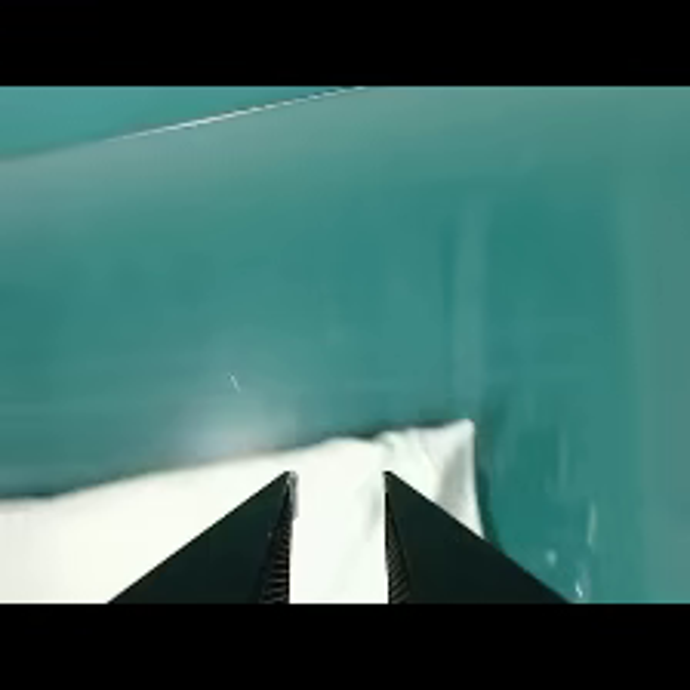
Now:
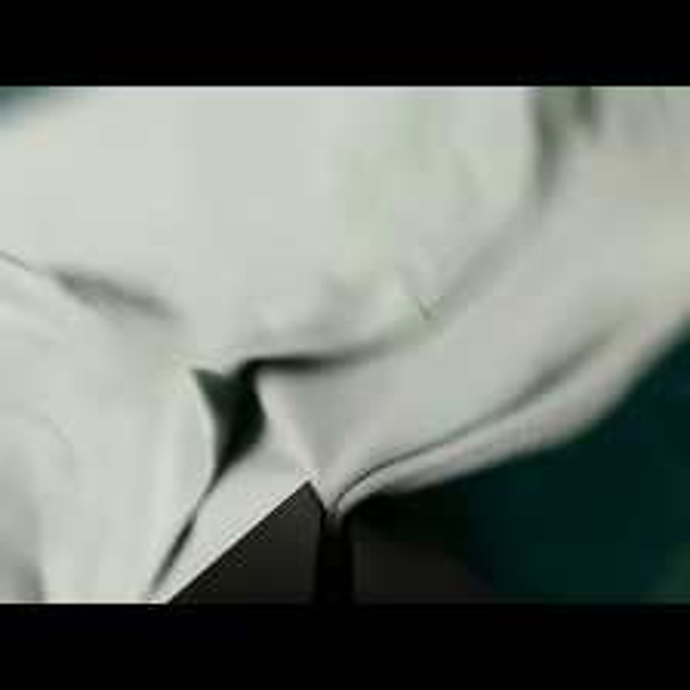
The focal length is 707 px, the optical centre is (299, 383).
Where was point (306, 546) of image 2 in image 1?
on the gripper
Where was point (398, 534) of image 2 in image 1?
on the gripper
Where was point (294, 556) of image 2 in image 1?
on the gripper
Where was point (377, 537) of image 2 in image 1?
on the gripper
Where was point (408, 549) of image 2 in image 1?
on the gripper
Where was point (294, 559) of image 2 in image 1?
on the gripper
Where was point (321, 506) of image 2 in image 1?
on the gripper
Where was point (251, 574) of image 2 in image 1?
on the gripper
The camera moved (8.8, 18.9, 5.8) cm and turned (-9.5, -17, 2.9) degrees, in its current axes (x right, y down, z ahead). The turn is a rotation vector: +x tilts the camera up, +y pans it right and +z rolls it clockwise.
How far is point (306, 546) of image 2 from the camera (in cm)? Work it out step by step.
Same point in image 1: it moves with the camera, so can't triangulate
Depth ≈ 12.4 cm
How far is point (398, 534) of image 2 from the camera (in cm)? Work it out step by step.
Same point in image 1: it moves with the camera, so can't triangulate
Depth ≈ 13.2 cm
